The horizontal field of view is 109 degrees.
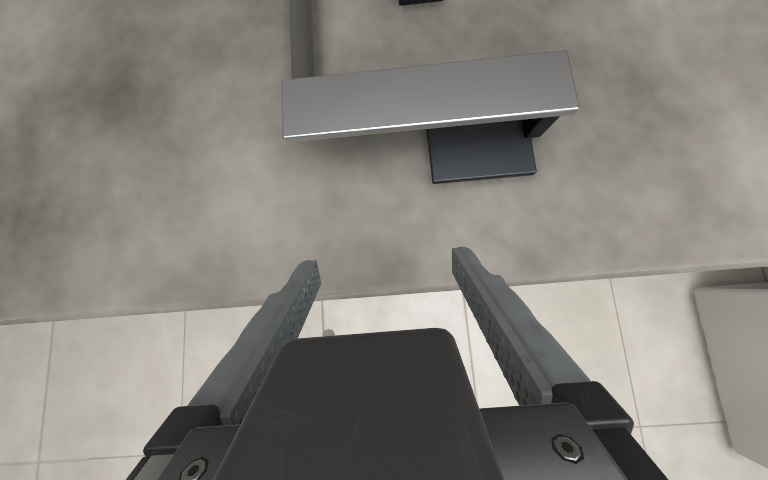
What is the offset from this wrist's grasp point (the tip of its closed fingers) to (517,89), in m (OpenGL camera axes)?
(0.098, 0.127, -0.035)

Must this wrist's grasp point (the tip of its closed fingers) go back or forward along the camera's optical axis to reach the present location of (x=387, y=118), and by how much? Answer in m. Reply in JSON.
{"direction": "forward", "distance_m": 0.036}

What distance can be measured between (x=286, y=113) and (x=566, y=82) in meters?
0.209

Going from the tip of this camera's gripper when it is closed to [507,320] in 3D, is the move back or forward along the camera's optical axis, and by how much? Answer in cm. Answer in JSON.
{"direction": "back", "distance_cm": 7.1}

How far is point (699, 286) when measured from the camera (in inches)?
43.64

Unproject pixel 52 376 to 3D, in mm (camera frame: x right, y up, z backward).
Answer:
(-1423, -586, -1177)

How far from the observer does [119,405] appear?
3.758 feet

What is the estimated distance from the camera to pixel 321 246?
0.269 m

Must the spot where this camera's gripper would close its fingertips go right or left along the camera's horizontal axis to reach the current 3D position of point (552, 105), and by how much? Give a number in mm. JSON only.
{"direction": "right", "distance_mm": 122}

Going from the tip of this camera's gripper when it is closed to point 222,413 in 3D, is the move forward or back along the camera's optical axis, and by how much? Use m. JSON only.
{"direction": "back", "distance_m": 0.095}

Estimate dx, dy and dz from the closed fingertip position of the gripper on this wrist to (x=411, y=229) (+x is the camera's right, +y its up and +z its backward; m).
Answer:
(0.026, 0.026, -0.099)

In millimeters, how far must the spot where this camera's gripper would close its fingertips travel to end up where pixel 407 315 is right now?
1027

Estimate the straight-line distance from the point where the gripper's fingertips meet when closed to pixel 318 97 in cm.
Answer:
14.1

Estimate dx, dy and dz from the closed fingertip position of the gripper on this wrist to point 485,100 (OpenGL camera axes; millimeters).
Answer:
(74, 119, -34)

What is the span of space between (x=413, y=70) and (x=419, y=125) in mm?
45

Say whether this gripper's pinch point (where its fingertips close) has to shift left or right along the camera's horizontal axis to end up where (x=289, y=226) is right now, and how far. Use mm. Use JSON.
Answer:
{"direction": "left", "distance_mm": 95}

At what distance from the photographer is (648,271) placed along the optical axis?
25.3 centimetres

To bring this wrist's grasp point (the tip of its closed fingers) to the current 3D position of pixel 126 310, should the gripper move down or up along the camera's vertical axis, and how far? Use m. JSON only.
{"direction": "down", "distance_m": 0.053}

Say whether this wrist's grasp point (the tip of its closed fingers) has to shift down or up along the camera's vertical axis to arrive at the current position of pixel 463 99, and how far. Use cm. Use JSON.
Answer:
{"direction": "up", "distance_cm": 12.0}
